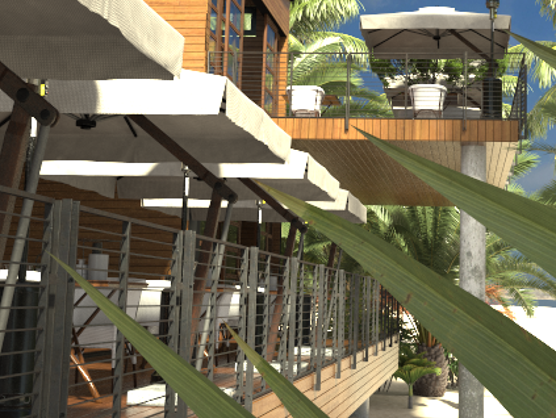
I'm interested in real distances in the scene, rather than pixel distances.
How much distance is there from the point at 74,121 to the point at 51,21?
3.45 metres

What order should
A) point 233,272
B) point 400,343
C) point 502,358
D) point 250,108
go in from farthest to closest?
point 400,343 → point 233,272 → point 250,108 → point 502,358

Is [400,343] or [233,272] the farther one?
[400,343]

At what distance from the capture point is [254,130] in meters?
7.25

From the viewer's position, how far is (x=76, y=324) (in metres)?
8.62

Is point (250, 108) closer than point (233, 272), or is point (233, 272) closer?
point (250, 108)

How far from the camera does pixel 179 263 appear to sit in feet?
19.1

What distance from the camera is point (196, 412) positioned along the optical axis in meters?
0.24

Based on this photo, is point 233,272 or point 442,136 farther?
point 233,272

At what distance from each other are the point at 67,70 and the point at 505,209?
545 centimetres

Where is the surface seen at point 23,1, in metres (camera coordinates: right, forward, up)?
(-1.15, 5.26, 0.94)

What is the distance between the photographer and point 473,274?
1702 cm

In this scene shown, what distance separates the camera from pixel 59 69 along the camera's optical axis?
18.2 feet

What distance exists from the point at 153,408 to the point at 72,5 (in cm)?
285

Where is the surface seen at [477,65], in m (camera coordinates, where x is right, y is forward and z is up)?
(3.97, 22.83, 2.85)

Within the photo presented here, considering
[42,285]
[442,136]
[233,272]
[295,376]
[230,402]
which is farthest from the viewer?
[233,272]

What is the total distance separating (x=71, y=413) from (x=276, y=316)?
426 cm

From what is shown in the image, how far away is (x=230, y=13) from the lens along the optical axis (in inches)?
767

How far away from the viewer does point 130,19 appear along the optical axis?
15.0ft

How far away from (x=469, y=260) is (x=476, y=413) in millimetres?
2169

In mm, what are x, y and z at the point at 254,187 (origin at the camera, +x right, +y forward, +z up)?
(-219, 11004, 208)

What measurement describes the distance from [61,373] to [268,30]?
1965 centimetres

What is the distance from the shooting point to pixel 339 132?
17.0 meters
